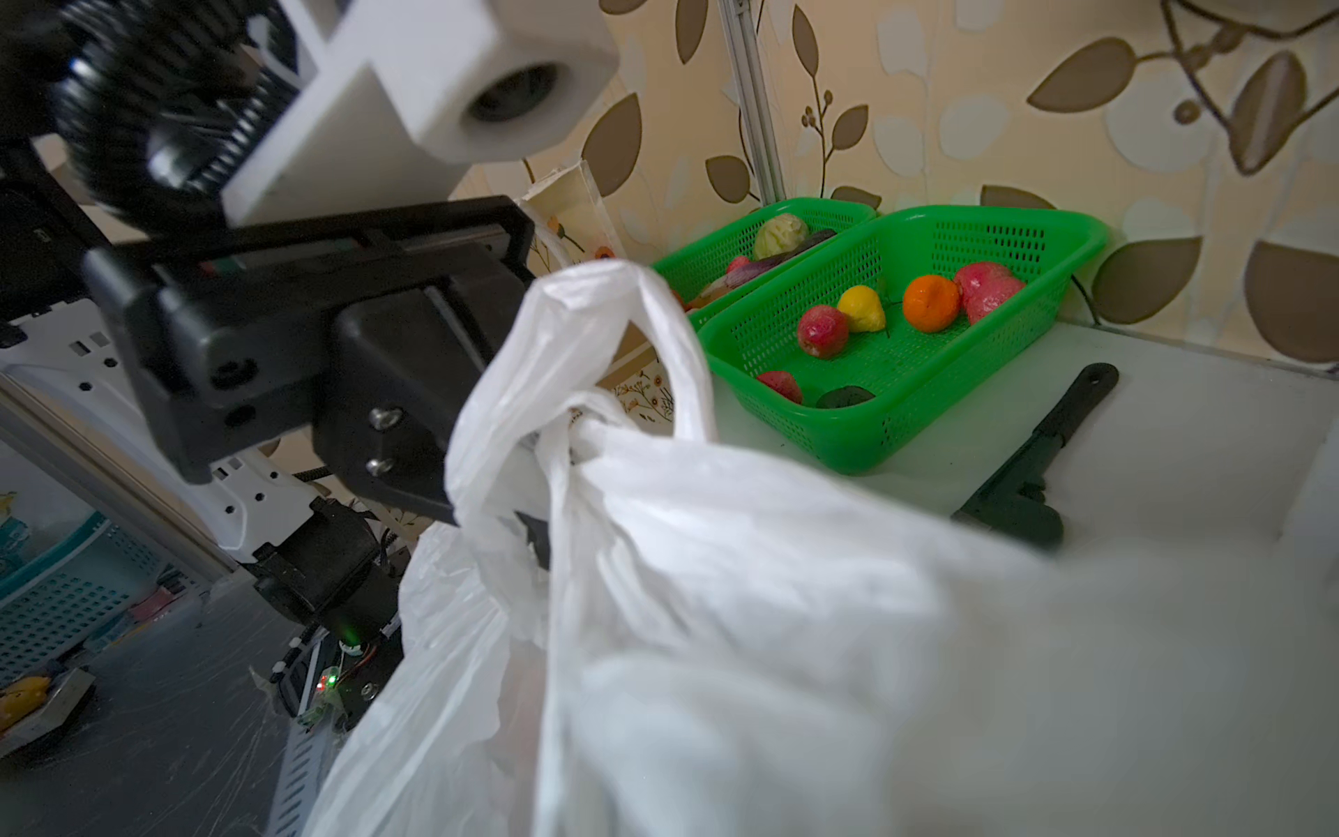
Imagine arms parked at each side of the frame. Which arm, left or right, would need to stretch more to reach the basket at (946,236)? Answer: left
Is the claim 'the basket at (946,236) is not on the left side of the photo' correct? Answer: yes
